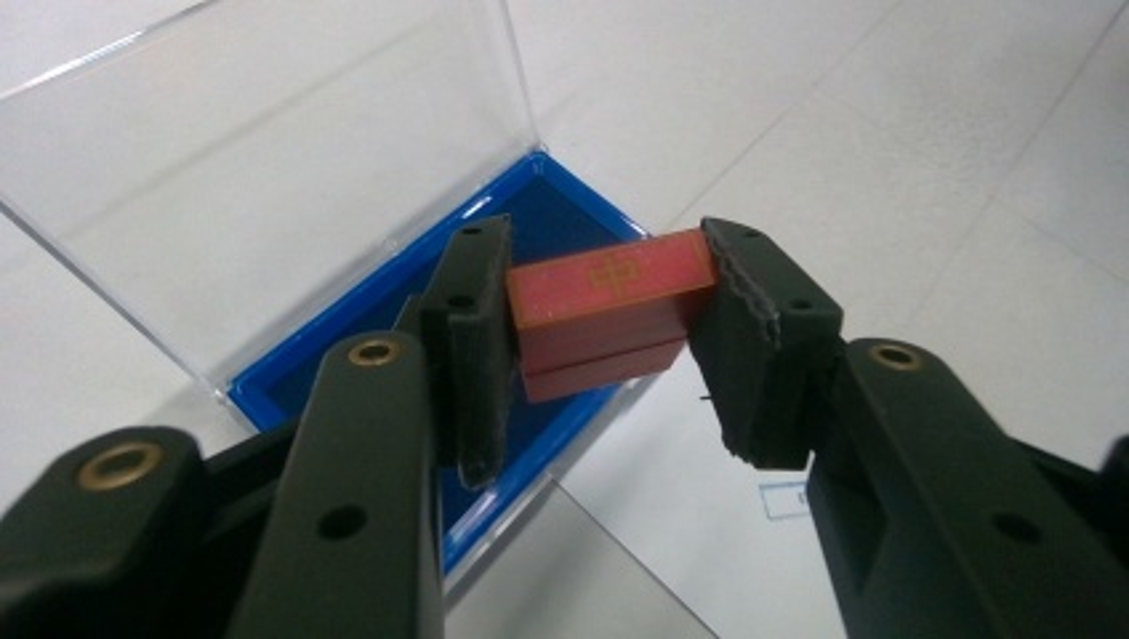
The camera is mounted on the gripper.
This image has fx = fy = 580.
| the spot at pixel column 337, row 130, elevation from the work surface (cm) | 2.0 |
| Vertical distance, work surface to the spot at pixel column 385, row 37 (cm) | 3.3 |
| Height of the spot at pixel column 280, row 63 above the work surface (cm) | 4.9 |
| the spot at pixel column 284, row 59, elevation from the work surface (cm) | 4.9 |
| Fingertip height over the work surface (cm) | 8.6 |
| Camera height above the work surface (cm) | 17.9 |
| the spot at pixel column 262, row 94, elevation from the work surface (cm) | 4.6 |
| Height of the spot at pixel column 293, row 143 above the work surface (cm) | 2.6 |
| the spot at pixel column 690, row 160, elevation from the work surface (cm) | 0.0 |
